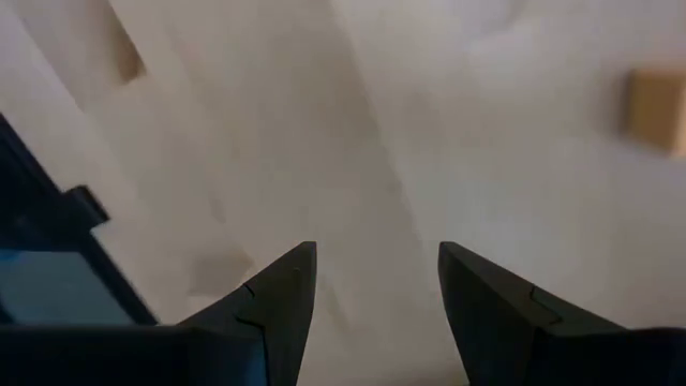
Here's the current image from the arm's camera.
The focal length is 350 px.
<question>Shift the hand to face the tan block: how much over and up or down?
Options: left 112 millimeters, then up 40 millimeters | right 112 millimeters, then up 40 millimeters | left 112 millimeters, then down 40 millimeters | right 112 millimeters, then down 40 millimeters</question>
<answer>right 112 millimeters, then up 40 millimeters</answer>
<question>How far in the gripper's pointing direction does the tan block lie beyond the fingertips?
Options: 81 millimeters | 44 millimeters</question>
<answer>44 millimeters</answer>
